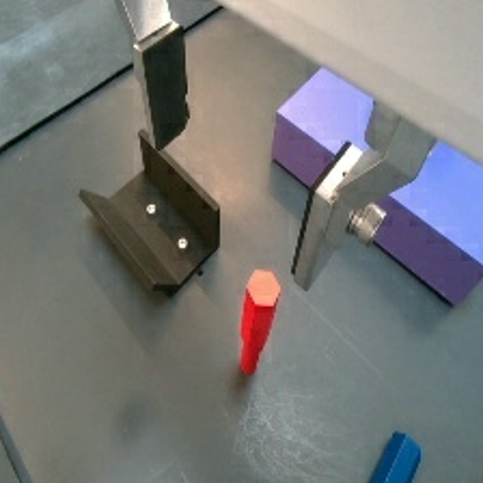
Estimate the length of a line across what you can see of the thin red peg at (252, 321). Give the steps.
Actual size ≈ 2.2 cm
Edge pixels: (241, 319), (271, 325)
Apparent size = √((271 − 241)² + (325 − 319)²) = 31 px
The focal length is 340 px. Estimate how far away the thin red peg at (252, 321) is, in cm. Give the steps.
Distance from the camera = focal length × actual size / apparent size = 340 × 2.2 / 31 = 24.1 cm
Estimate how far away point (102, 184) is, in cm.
39.7
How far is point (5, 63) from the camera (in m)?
0.414
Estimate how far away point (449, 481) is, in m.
0.264
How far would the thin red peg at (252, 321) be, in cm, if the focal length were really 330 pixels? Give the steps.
Distance from the camera = focal length × actual size / apparent size = 330 × 2.2 / 31 = 23.4 cm
